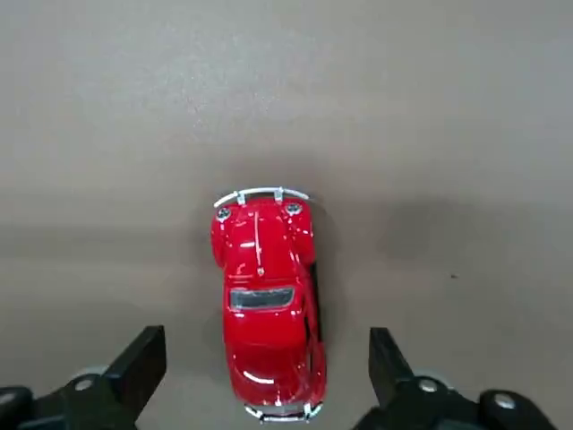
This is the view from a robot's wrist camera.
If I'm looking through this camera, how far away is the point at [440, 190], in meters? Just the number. 0.16
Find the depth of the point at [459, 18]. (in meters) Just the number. 0.15
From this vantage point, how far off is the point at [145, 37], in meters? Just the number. 0.16
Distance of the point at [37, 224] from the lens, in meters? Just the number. 0.18
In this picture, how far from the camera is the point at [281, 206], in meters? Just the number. 0.15
